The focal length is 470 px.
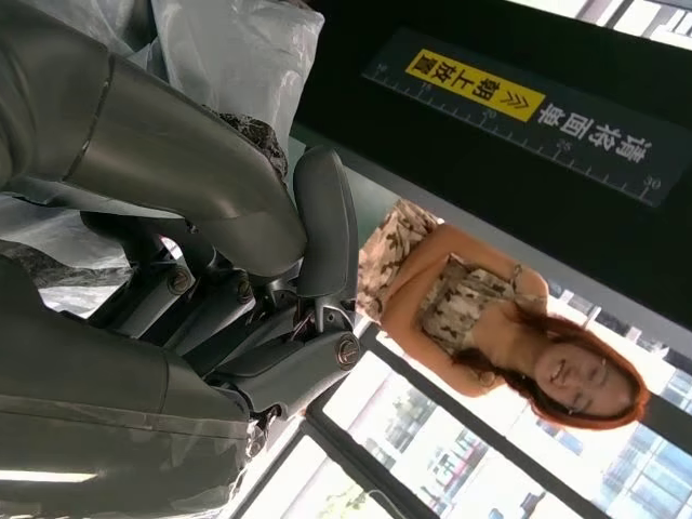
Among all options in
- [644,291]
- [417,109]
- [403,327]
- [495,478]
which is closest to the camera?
[644,291]

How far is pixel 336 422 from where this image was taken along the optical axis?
9.906 ft

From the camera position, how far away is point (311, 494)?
2.828 m

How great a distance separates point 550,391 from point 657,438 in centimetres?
207.7

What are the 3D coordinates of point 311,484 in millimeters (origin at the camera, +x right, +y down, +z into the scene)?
(-214, 1397, 2848)

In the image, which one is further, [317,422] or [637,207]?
[317,422]

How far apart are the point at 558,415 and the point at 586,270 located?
2.640 ft

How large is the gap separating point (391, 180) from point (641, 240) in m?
0.140

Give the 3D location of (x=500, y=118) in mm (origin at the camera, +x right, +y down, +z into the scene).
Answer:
(91, -84, 284)

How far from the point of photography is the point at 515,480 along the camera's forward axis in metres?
2.608

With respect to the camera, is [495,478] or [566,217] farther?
[495,478]

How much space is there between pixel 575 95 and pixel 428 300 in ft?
3.007

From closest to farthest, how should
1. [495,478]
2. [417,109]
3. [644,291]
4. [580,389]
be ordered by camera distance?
[644,291] < [417,109] < [580,389] < [495,478]

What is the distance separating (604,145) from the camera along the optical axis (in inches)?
10.24

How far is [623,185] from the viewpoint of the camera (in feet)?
0.821

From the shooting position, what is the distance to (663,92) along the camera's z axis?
26.1cm

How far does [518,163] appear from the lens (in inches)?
10.68

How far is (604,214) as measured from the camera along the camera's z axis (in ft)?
0.815

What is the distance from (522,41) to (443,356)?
0.895 m

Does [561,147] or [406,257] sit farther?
[406,257]

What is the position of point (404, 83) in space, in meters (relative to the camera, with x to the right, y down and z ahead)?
(0.039, -0.117, 0.314)

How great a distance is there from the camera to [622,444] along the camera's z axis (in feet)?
8.314

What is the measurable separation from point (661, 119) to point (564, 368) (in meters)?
0.778
